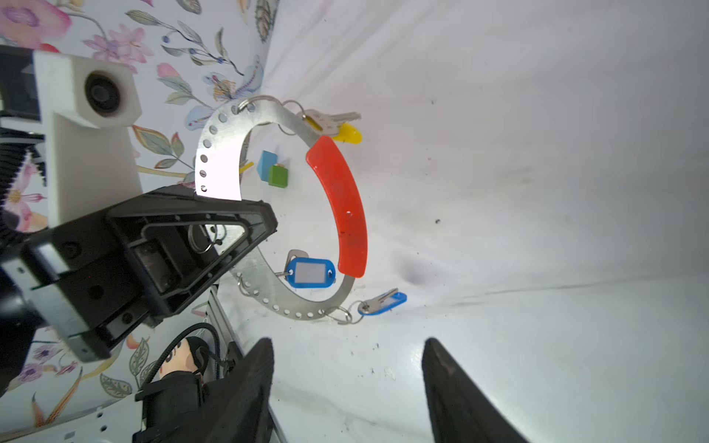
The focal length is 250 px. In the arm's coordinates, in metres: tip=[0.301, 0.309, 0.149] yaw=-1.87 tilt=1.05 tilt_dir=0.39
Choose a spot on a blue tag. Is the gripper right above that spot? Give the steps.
Blue tag: at (310, 272)
Where the gripper would land: (478, 315)
Gap right in the image ≈ -0.053 m
Gap up in the image ≈ 0.029 m
Image right, in the arm's axes = (cos(yaw), sin(yaw)) = (cos(-1.87), sin(-1.87)) = (-0.295, -0.956)
Image up, in the arm's axes = (-sin(yaw), cos(yaw)) = (0.956, -0.295)
Move = gap right × image right + gap up × image up = -0.053 × (-0.295, -0.956) + 0.029 × (0.956, -0.295) = (0.043, 0.042) m
New position = tip + move = (0.301, 0.309) + (0.043, 0.042) = (0.344, 0.351) m
Distance to move = √(0.043² + 0.042²) = 0.060 m
Lined up (within 0.02 m)? 0.060 ≥ 0.02, so no
